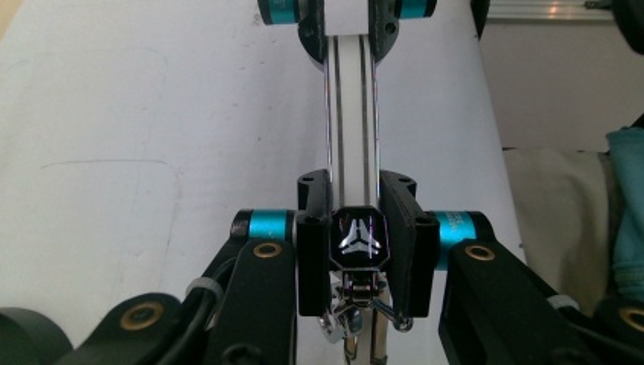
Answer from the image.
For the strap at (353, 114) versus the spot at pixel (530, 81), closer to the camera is the strap at (353, 114).
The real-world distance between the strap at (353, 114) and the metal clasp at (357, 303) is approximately 0.051 m.
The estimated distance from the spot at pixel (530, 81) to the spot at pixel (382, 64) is 0.876 m.
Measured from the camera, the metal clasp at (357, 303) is 0.086 m away.
